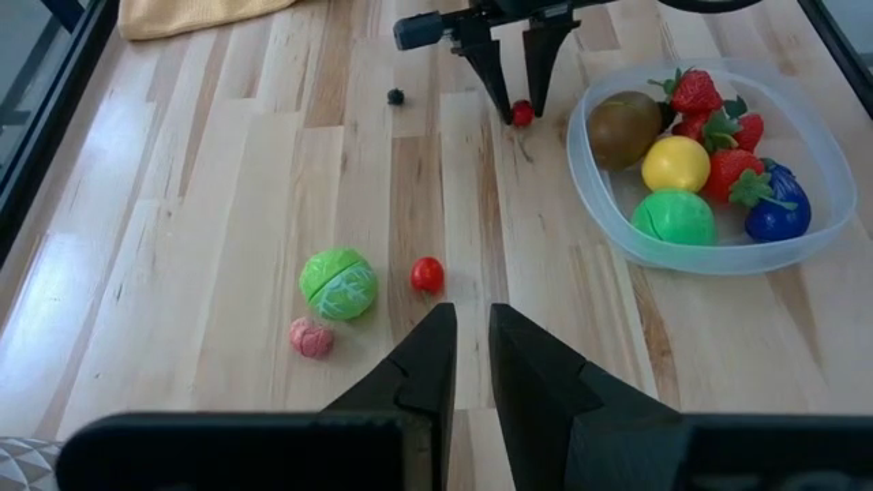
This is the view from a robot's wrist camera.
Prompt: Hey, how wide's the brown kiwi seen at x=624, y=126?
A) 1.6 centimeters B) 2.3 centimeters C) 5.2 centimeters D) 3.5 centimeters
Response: C) 5.2 centimeters

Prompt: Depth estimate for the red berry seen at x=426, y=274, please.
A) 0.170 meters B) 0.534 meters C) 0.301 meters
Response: C) 0.301 meters

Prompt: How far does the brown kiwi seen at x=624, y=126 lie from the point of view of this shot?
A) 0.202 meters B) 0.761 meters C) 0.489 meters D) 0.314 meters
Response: D) 0.314 meters

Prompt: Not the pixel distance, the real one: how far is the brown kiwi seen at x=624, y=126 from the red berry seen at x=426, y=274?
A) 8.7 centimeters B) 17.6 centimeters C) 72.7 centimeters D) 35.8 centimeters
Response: B) 17.6 centimeters

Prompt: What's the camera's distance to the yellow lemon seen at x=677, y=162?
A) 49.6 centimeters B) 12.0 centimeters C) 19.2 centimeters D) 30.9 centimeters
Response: D) 30.9 centimeters

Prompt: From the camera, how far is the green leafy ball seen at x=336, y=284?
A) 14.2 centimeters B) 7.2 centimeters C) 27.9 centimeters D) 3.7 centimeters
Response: C) 27.9 centimeters

